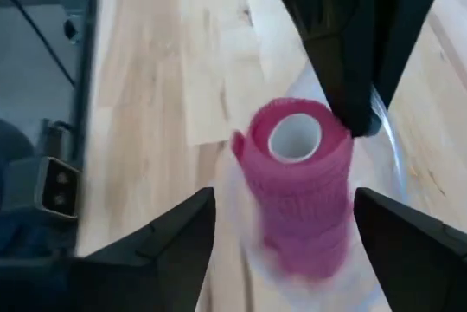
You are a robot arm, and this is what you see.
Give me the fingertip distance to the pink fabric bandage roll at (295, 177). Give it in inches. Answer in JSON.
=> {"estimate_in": 0.9}
